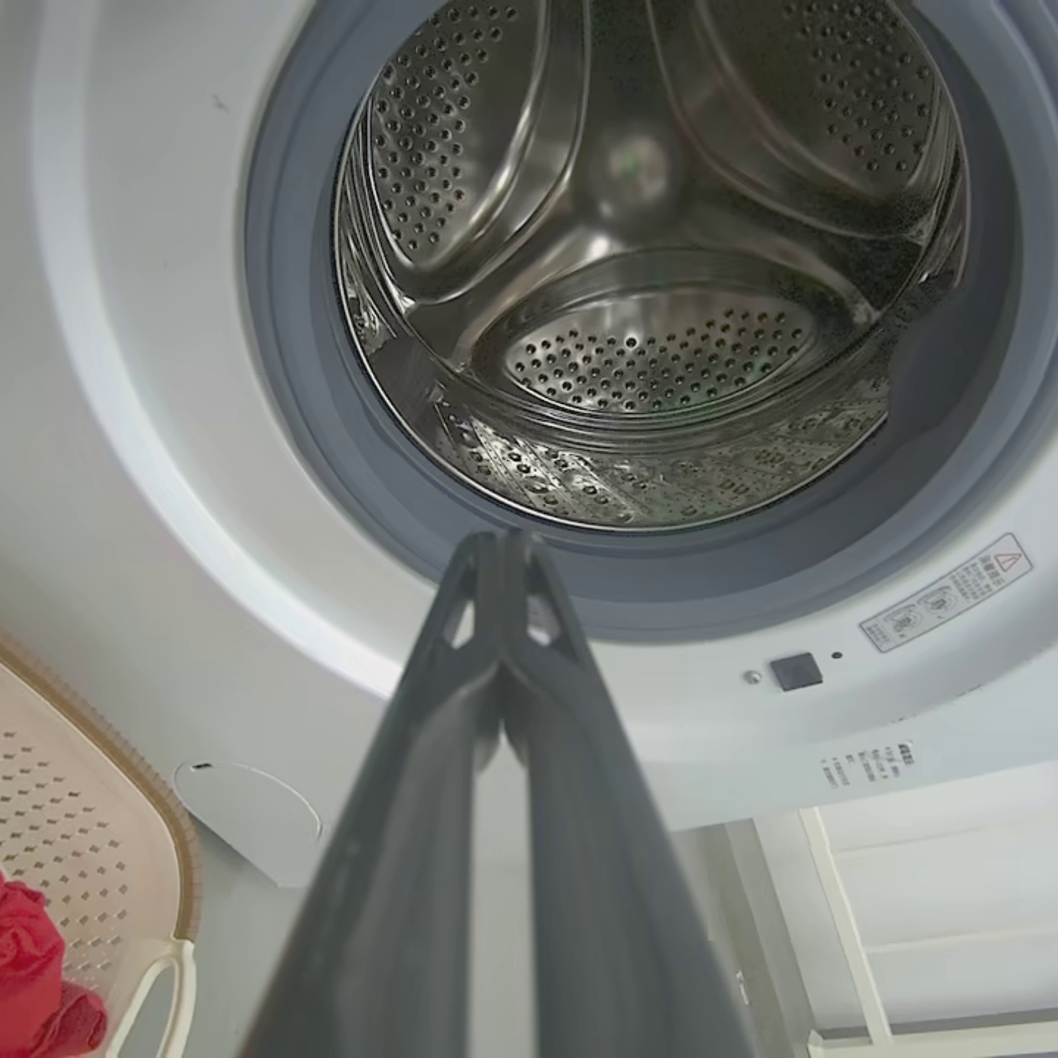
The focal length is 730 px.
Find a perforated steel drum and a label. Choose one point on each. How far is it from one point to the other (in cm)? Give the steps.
Perforated steel drum: at (654, 185), depth ~ 61.9 cm
Label: at (994, 570), depth ~ 34.2 cm
Offset across the image ~ 32.4 cm
Depth offset = 61.9 - 34.2 = 27.7 cm
Straight-line distance = sqrt(offset across the image**2 + depth offset**2) = sqrt(32.4**2 + 27.7**2) = 42.6 cm
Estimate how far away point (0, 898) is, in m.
0.380
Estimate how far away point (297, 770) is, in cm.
49.2
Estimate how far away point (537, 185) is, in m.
0.635
